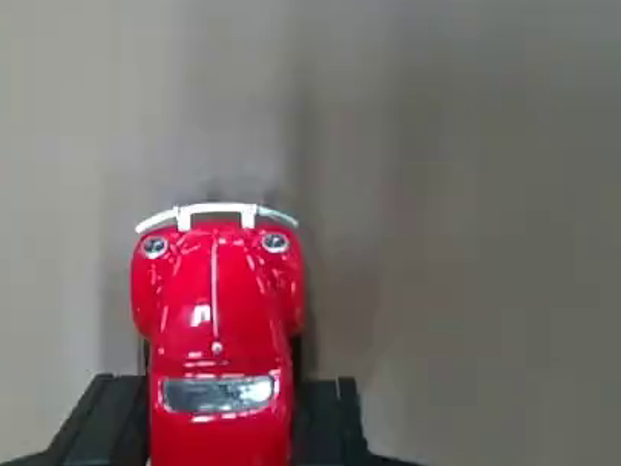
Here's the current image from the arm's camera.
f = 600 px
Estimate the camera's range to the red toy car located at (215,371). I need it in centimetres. 12
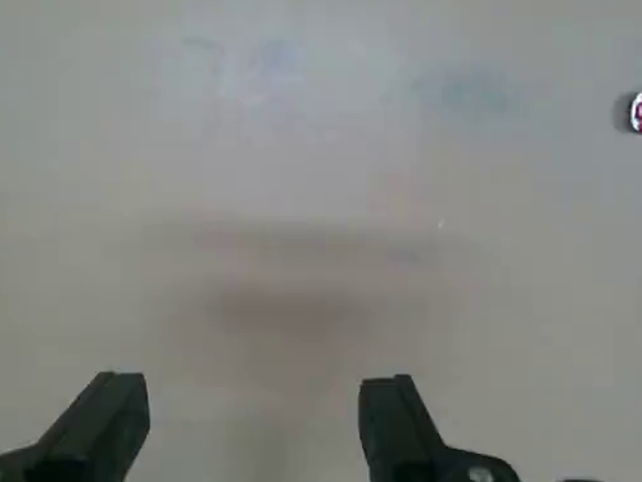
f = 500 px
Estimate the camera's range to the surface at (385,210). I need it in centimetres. 56
